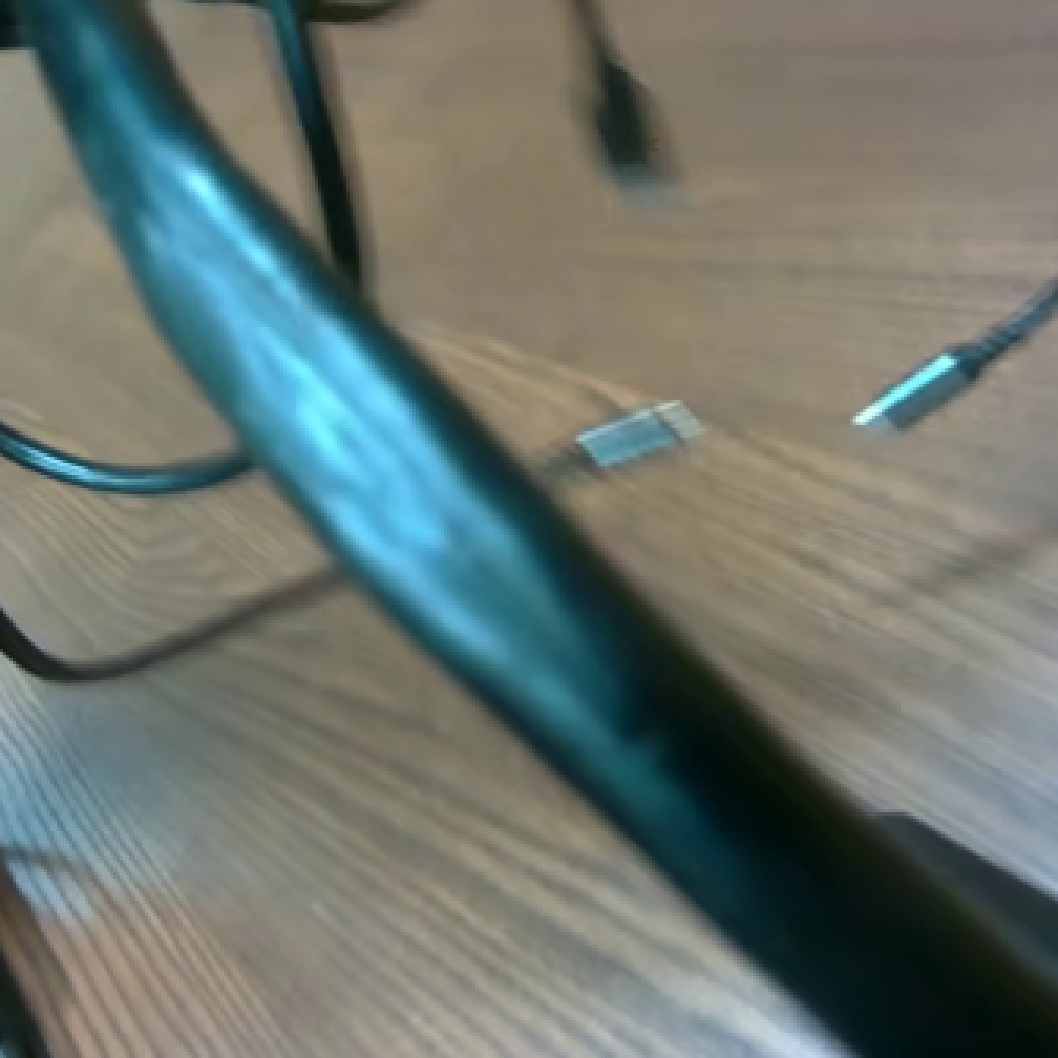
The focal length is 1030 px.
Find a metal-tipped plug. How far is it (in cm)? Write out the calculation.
Location: (946, 376)
Endpoints: (866, 429), (976, 356)
Apparent size = √((976 − 866)² + (429 − 356)²) = 132 px
True size ≈ 4.5 cm
Distance from the camera = focal length × true size ÷ apparent size = 1030 × 4.5 ÷ 132 = 35.1 cm
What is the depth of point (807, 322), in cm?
40.6
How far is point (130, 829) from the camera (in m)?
0.46
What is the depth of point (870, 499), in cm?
35.1
